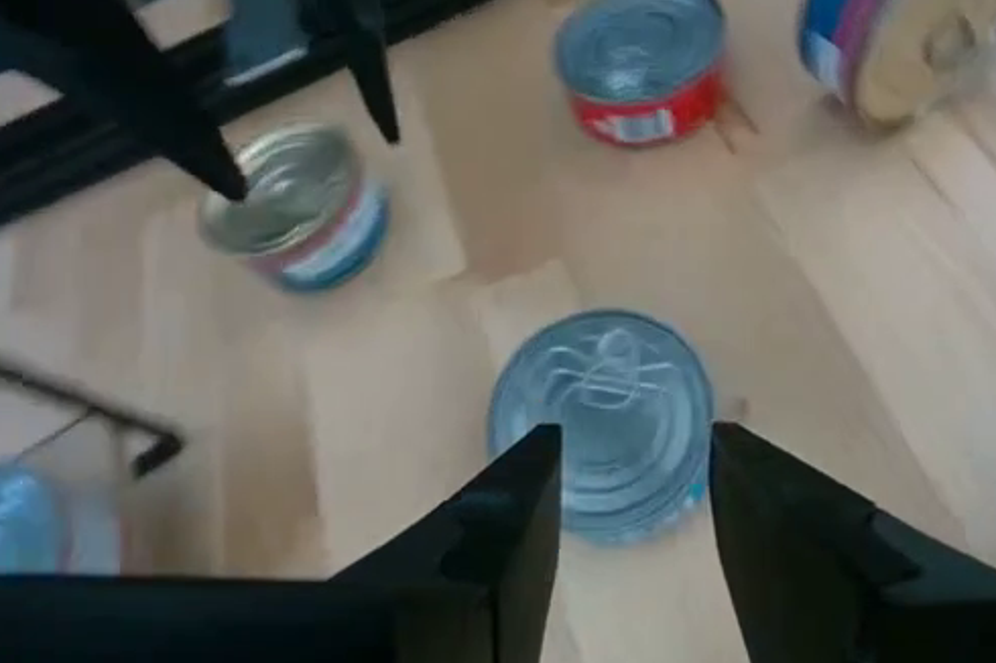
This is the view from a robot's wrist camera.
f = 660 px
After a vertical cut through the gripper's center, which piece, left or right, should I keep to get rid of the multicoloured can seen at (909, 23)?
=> Left
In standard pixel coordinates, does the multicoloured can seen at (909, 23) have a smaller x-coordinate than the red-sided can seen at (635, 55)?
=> No
